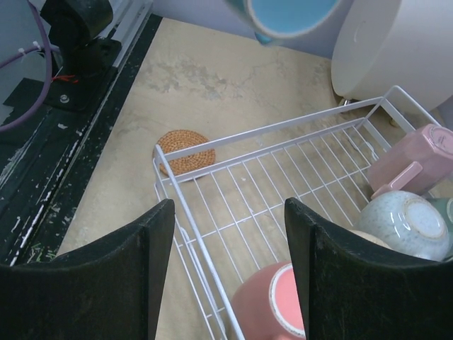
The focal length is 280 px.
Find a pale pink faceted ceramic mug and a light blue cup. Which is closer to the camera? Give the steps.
Pale pink faceted ceramic mug: pixel (419, 161), depth: about 36.2 cm
Light blue cup: pixel (277, 20), depth: about 14.7 cm
Compare the depths: 14.7 < 36.2
Answer: light blue cup
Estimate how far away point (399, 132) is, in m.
0.602
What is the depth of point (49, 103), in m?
0.443
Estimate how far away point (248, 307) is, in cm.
24.5
